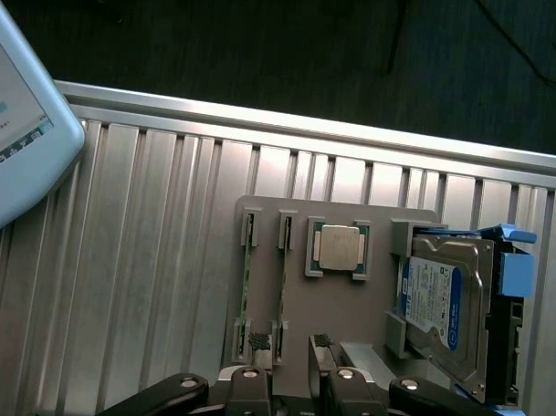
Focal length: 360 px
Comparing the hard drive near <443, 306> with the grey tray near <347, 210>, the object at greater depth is the grey tray.
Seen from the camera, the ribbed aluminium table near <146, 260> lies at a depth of 364 millimetres.
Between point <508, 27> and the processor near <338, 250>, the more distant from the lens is point <508, 27>.
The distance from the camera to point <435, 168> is 381 millimetres.
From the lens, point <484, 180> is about 384 millimetres away.
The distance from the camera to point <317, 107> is 1221 millimetres.
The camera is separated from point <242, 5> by 1228 millimetres.
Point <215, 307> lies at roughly 363 millimetres from the camera.
